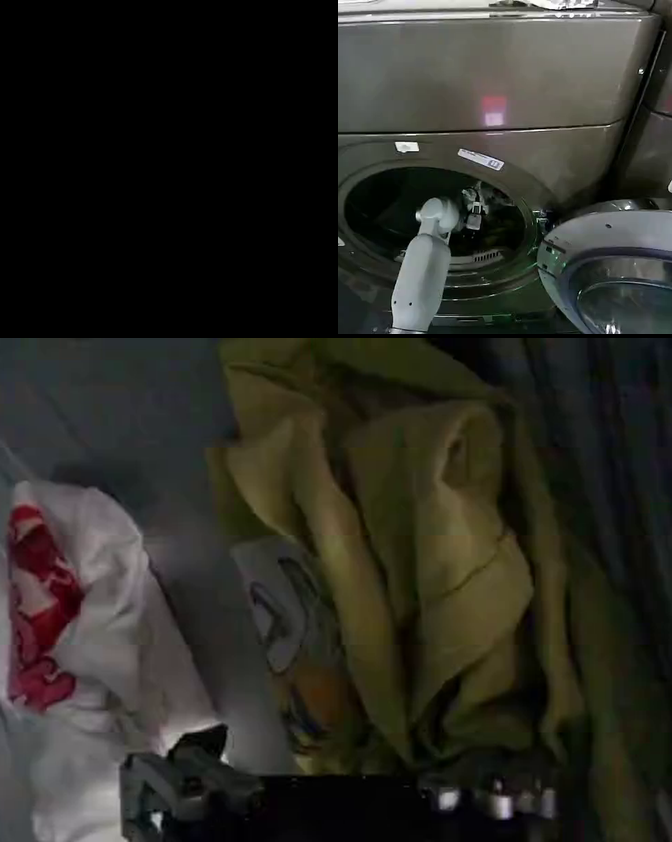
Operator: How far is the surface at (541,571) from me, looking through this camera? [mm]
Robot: approx. 125 mm
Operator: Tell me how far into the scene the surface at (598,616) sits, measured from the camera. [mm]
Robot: approx. 131 mm
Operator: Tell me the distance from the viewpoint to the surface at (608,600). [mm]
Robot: approx. 132 mm
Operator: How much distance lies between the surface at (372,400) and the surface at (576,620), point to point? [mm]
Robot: approx. 86 mm
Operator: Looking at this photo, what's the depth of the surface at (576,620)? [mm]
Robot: approx. 130 mm
